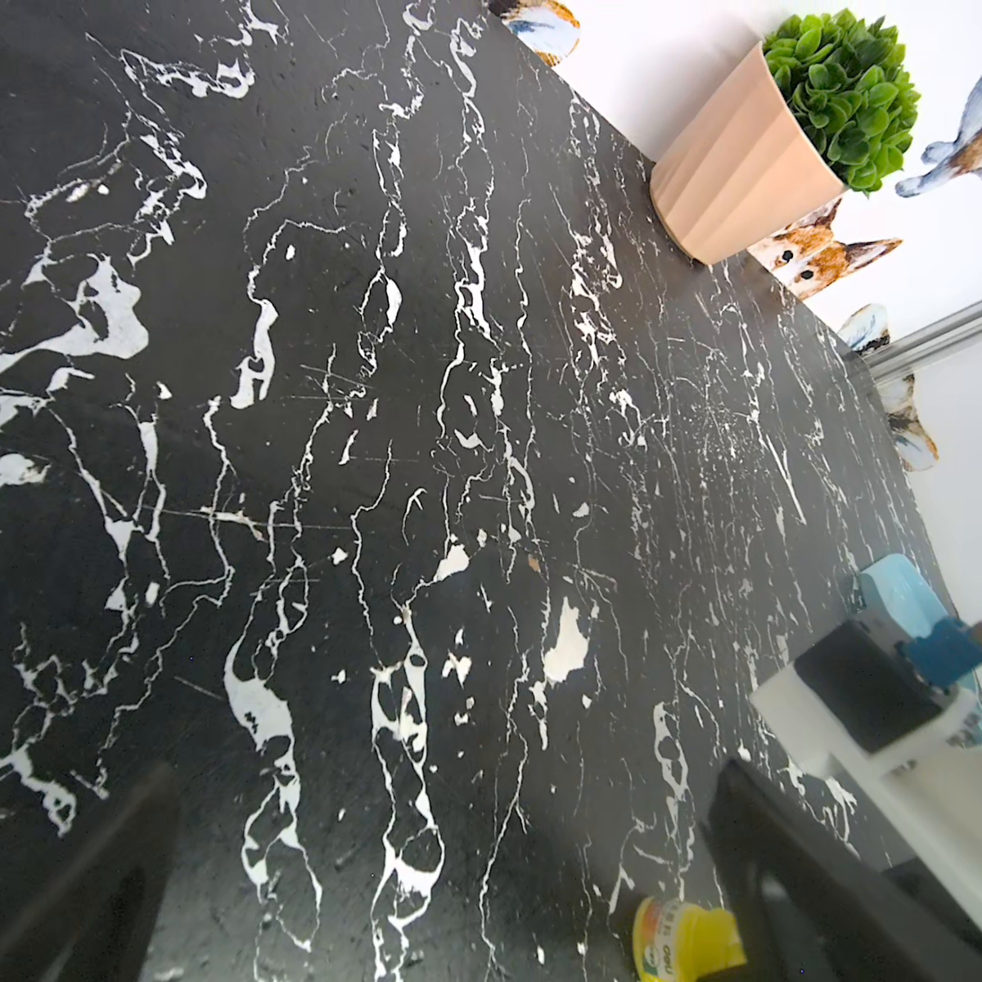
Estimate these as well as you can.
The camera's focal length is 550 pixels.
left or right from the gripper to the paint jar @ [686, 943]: Right
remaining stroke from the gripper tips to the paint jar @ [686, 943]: 5.5 centimetres
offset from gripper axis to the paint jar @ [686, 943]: 9.6 centimetres to the right, then 16.7 centimetres down
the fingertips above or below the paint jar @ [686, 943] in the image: Above
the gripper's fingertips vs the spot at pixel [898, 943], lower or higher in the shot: Higher
